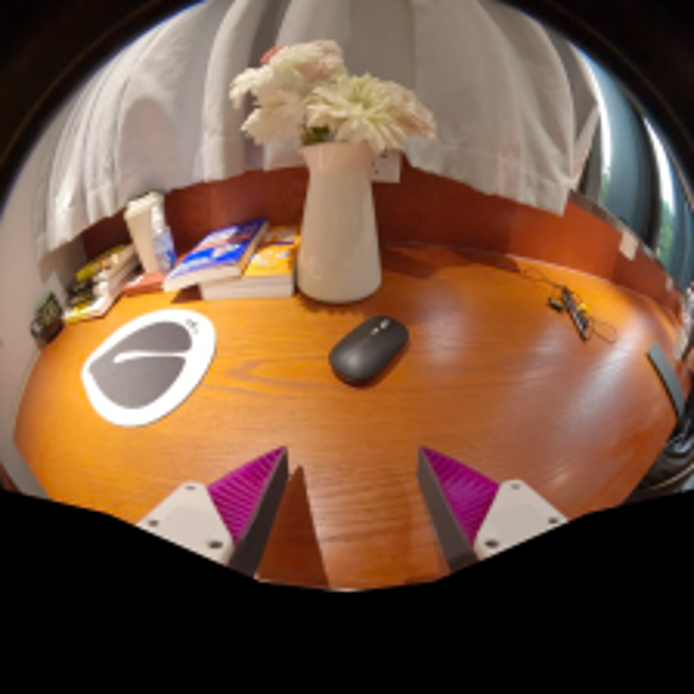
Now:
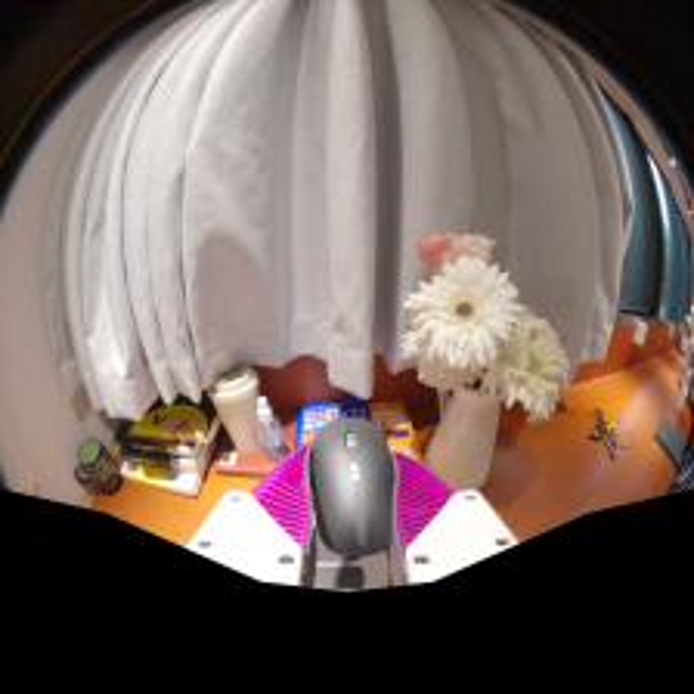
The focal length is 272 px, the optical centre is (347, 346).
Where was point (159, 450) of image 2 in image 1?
[88, 283]
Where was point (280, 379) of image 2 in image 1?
[188, 207]
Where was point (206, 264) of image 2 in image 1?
[130, 118]
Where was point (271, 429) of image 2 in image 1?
[161, 233]
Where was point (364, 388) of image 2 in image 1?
[219, 170]
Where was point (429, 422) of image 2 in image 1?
hidden
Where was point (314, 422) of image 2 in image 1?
[210, 240]
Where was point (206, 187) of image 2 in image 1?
[138, 78]
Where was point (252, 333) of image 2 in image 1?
[160, 161]
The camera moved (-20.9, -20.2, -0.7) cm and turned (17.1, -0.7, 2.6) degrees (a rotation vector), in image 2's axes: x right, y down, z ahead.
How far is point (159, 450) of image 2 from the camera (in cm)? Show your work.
Match in image 1: (88, 283)
Lens distortion: too large to triangulate
Depth ~ 39.6 cm
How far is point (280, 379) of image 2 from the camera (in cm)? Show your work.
Match in image 1: (188, 207)
Lens distortion: too large to triangulate
Depth ~ 53.5 cm
